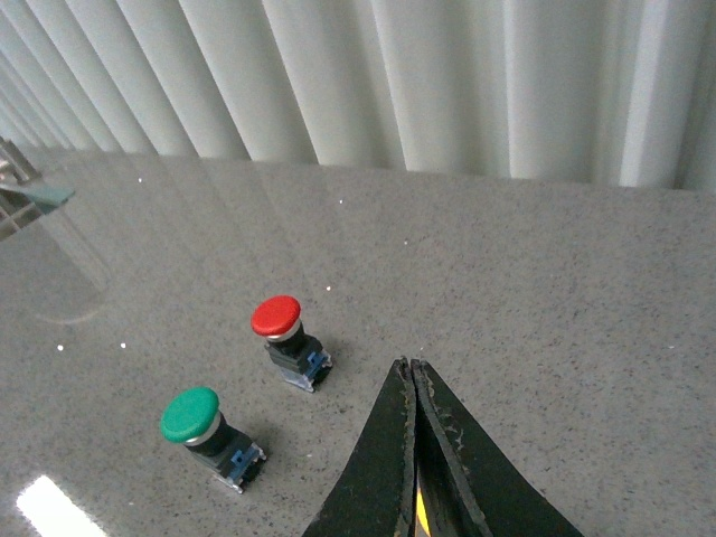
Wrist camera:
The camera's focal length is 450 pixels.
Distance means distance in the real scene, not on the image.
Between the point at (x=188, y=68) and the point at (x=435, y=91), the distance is 397 millimetres.
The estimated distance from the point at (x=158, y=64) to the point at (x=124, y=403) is 526 millimetres.
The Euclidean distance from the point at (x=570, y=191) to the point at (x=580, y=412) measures 248 millimetres.
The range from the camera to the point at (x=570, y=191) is 447 millimetres.
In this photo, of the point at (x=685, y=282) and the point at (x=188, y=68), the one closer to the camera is the point at (x=685, y=282).
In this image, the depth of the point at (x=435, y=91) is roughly 494 millimetres.
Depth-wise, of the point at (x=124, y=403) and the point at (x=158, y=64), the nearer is the point at (x=124, y=403).
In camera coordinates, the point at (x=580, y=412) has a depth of 282 millimetres.
